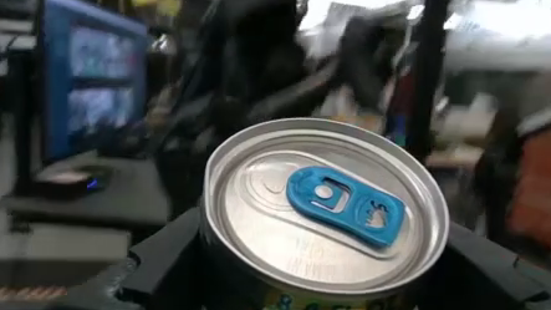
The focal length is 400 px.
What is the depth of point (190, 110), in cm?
30.5
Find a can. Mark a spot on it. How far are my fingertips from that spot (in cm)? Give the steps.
Where the fingertips would meet: pixel (306, 235), depth ≈ 11.0 cm
Can: pixel (325, 212), depth ≈ 8.5 cm
Ahead = object depth - fingertip depth = 8.5 - 11.0 = -2.5 cm
Right of the fingertips ≈ 0.2 cm
Down from the fingertips ≈ -0.9 cm
Total distance = √(ahead² + right² + down²) = √((-2.5)² + 0.2² + (-0.9)²) = 2.7 cm
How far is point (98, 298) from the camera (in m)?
0.062
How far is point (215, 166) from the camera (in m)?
0.092
